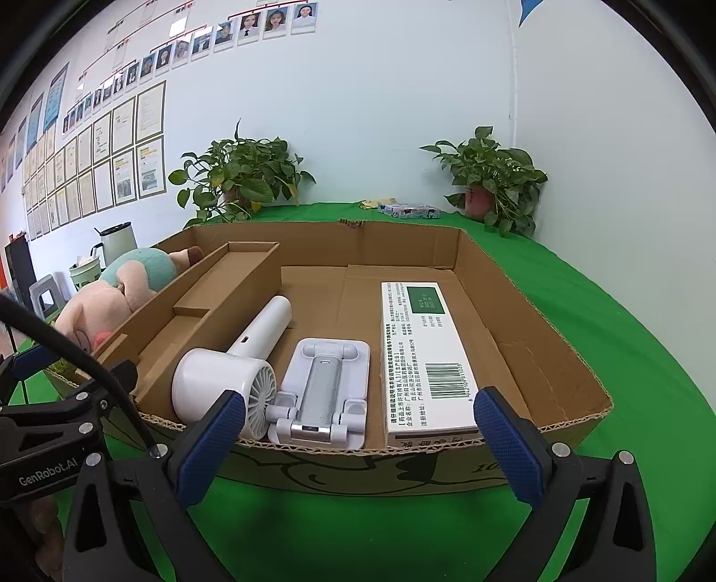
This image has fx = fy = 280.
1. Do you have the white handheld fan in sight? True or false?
true
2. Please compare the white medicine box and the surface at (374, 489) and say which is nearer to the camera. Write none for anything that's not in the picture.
the surface at (374, 489)
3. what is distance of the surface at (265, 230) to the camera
397 mm
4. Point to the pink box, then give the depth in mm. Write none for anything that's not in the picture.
none
